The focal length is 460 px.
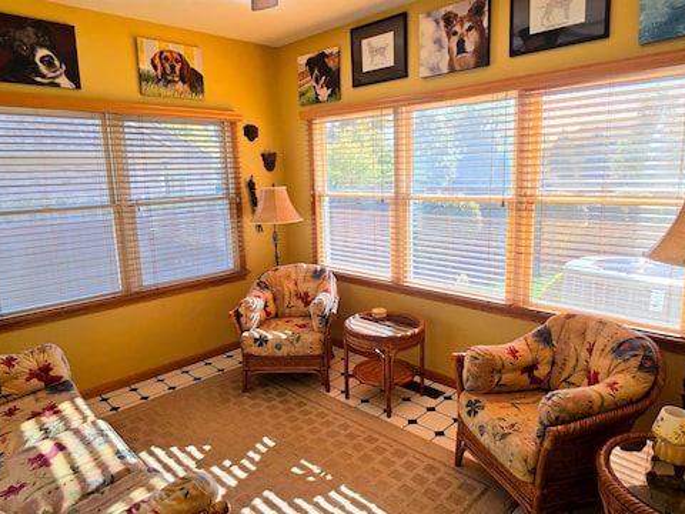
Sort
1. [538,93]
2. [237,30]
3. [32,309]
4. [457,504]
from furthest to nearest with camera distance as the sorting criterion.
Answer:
[237,30]
[32,309]
[538,93]
[457,504]

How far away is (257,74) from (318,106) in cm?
70

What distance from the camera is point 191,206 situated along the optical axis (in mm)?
3899

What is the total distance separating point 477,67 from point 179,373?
3.21 m

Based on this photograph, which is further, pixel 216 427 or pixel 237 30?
pixel 237 30

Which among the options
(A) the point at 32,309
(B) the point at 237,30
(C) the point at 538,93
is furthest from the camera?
(B) the point at 237,30

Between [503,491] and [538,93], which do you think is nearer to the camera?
[503,491]

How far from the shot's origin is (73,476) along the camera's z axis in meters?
1.83

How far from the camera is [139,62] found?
11.3ft

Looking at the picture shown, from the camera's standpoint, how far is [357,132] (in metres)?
3.77

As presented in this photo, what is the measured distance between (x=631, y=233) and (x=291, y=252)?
3025 mm

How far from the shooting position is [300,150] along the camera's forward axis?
4.27 metres

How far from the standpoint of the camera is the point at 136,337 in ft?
11.9

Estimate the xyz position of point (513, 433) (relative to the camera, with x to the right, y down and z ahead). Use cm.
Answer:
(75, 78, 200)

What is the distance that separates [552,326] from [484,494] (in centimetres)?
92

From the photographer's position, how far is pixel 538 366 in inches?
92.7

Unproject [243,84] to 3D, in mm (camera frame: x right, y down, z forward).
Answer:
(-882, -1535, 4098)

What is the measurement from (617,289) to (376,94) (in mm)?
2173

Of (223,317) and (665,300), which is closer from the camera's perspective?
(665,300)

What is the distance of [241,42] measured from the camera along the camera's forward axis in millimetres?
4021

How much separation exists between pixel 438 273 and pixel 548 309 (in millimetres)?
837

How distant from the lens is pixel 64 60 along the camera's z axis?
310 cm

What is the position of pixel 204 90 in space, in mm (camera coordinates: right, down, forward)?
(-1145, -1386, 3835)
